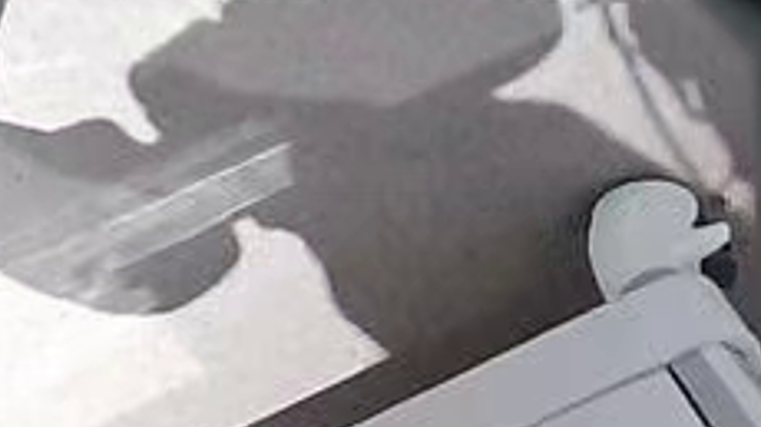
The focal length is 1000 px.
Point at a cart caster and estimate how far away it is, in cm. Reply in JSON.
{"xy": [653, 236], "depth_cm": 76.4}
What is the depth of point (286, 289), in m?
0.773
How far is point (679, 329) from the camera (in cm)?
67.7
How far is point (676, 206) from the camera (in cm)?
77.9
